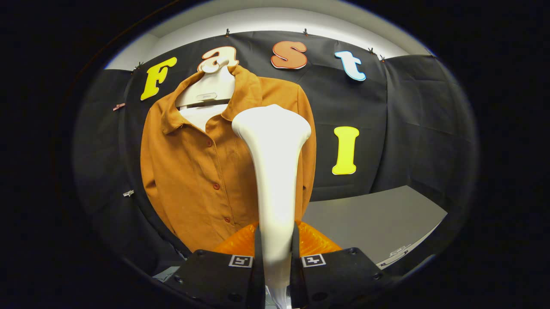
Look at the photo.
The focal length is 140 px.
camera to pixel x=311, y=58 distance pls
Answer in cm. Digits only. 56.5
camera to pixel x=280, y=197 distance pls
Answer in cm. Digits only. 11.2
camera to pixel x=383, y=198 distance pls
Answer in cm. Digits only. 37.2
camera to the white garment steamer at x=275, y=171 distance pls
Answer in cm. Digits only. 11.4
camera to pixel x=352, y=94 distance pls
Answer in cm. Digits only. 64.7
